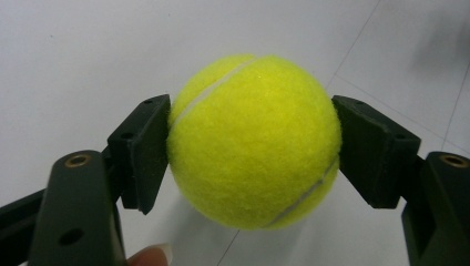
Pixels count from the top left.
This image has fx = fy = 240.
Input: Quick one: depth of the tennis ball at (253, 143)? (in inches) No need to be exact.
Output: Around 3 in
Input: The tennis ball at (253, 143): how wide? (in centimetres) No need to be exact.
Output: Around 7 cm
